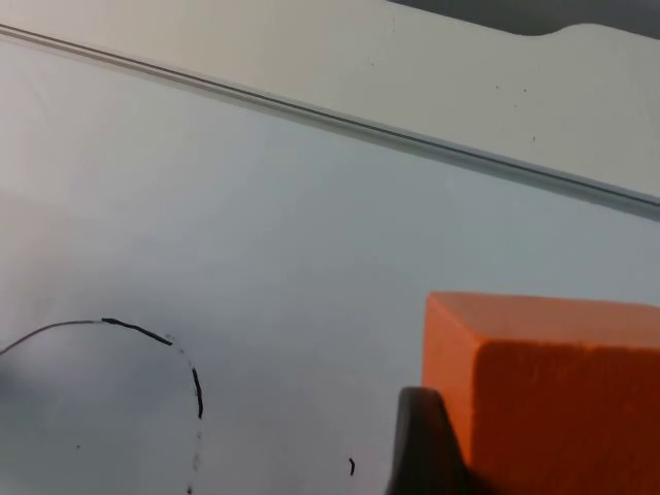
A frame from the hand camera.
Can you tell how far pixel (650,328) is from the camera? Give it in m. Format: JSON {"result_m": 0.110}
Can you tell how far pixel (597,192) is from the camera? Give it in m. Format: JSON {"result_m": 0.425}
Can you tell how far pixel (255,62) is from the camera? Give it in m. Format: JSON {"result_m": 0.468}
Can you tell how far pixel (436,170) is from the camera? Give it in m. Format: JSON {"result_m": 0.430}
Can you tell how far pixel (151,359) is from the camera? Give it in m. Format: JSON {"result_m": 0.380}
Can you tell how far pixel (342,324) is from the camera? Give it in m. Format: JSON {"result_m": 0.391}
